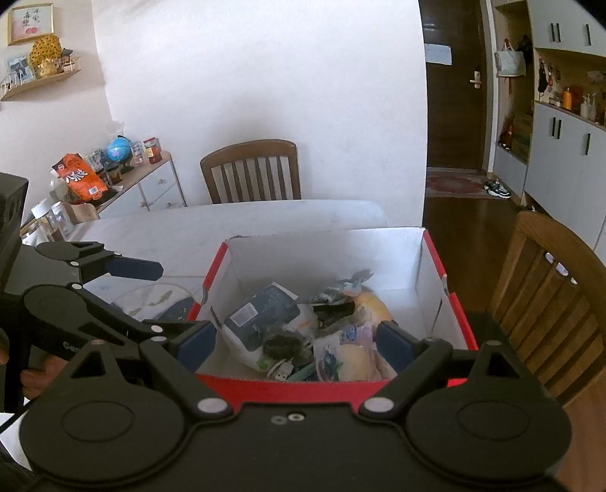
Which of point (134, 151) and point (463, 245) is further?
point (463, 245)

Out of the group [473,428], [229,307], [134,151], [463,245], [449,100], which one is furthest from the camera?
[449,100]

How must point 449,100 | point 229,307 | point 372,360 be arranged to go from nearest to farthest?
point 372,360
point 229,307
point 449,100

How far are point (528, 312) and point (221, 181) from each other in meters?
1.350

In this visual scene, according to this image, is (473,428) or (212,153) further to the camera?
(212,153)

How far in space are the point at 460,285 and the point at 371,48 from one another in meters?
1.297

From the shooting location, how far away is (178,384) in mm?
61

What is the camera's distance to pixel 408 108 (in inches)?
40.96

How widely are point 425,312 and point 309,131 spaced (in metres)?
1.069

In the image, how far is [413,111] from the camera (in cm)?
104.4

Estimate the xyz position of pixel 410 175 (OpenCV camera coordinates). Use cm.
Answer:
(54.0, -40.4, 123.8)

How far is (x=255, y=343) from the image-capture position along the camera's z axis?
12.50 inches

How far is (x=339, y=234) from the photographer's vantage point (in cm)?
36.3

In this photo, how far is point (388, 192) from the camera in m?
1.310

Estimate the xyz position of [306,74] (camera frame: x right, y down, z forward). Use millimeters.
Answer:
(33, -795, 1020)

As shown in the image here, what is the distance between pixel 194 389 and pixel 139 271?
0.665 feet

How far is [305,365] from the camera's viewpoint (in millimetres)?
301

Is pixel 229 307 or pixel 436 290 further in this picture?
pixel 229 307

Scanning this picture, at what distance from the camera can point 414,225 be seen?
139.9 cm

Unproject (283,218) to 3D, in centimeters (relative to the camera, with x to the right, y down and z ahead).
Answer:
(-3.4, -9.4, 63.7)

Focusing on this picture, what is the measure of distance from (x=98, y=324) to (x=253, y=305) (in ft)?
0.760

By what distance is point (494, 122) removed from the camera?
2064 mm

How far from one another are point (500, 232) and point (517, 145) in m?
0.917
